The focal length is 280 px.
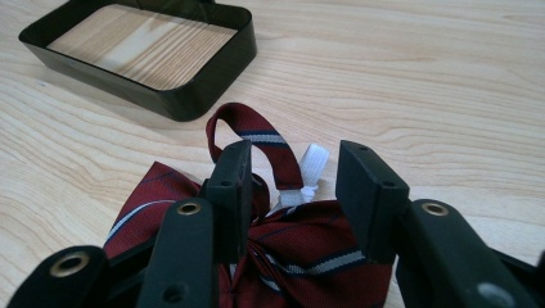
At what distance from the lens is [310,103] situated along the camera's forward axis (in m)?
0.19

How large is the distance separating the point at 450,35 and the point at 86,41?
311 mm

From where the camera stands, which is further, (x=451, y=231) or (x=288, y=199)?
(x=288, y=199)

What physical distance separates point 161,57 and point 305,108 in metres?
0.13

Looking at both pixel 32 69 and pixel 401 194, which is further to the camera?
pixel 32 69

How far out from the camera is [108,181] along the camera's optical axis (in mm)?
175

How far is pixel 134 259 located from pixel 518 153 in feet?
0.60

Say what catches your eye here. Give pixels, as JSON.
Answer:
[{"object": "bow tie", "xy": [309, 261]}]

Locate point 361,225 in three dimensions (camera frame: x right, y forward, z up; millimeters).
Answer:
(27, 83, -21)

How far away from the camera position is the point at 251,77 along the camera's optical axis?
0.687ft

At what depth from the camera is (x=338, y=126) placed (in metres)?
0.17

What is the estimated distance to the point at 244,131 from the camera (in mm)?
103

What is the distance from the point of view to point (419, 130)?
0.536 feet

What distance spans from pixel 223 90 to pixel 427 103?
0.14 meters

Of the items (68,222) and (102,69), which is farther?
(102,69)

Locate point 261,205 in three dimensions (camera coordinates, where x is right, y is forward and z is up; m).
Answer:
(-0.004, 0.120, -0.022)

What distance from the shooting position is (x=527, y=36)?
0.635 ft

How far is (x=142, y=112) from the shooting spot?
20.6 cm
